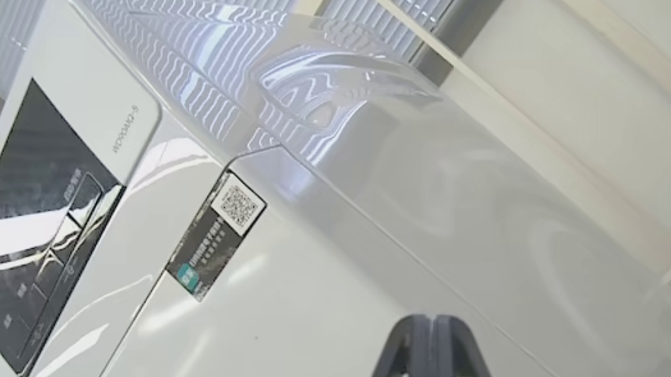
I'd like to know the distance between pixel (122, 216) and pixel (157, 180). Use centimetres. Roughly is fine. 3
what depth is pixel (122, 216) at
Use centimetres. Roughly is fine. 31
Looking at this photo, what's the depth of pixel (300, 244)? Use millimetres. 272
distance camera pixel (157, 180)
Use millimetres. 299
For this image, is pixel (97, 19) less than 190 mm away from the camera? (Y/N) N
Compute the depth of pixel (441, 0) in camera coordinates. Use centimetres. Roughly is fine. 105
